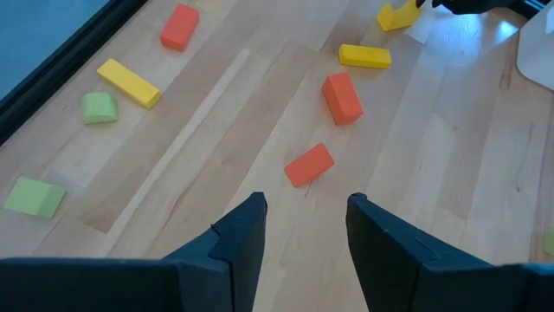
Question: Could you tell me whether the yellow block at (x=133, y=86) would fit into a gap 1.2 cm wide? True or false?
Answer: false

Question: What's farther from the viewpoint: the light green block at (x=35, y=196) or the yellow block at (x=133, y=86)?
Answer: the yellow block

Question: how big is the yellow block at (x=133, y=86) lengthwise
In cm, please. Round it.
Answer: 8 cm

